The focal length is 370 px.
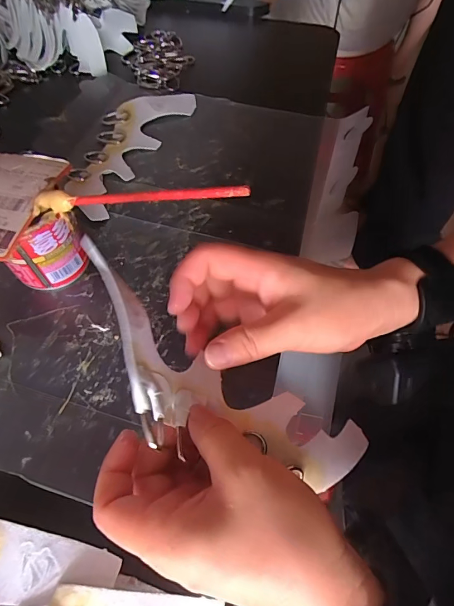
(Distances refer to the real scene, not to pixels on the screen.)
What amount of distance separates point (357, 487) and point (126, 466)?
0.150 m

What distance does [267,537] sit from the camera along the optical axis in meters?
0.144

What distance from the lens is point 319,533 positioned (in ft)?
0.490

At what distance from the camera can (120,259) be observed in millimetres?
331

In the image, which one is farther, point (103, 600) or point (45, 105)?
point (45, 105)

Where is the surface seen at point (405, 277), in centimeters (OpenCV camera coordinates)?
(10.4, -1.5, 21.8)

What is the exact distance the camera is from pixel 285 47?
0.602 metres

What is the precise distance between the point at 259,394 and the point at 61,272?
187mm

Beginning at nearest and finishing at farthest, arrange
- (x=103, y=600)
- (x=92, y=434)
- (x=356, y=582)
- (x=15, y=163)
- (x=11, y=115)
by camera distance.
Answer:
(x=356, y=582), (x=103, y=600), (x=92, y=434), (x=15, y=163), (x=11, y=115)

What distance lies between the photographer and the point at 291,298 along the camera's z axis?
202mm

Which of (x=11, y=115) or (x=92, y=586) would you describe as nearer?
(x=92, y=586)

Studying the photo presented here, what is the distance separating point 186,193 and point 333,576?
0.202 meters

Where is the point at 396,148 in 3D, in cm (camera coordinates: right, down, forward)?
(40.6, -36.9, 89.6)

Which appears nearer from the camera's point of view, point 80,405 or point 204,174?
point 80,405

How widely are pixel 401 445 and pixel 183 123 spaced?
390 mm

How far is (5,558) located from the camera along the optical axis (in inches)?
8.58

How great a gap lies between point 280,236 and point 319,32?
0.417m

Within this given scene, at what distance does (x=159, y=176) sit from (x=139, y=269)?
0.387 feet

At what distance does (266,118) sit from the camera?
43.2 centimetres

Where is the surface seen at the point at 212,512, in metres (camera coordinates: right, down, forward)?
(-0.006, 0.087, 0.155)

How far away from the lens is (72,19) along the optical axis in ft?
1.519

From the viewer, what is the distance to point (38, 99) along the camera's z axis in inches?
18.20

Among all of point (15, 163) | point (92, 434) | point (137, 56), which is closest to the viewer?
point (92, 434)
